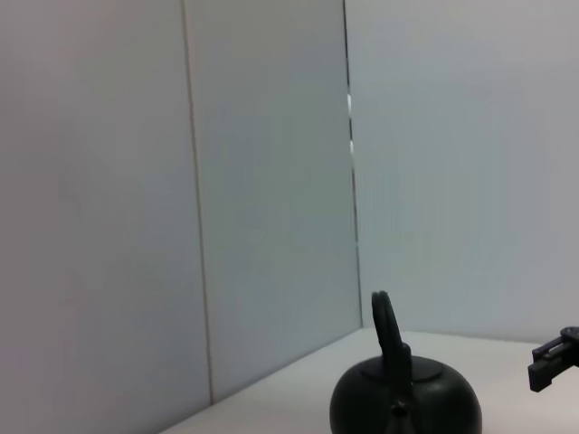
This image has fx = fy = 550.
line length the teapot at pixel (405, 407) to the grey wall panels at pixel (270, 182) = 428 mm
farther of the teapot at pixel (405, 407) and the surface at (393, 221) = the surface at (393, 221)
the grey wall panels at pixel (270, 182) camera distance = 776 mm
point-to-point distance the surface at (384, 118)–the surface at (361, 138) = 54 mm
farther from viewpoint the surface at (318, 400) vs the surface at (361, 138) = the surface at (361, 138)
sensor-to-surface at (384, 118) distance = 944 mm
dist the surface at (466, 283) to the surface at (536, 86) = 319 mm
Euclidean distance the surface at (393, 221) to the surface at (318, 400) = 388 mm
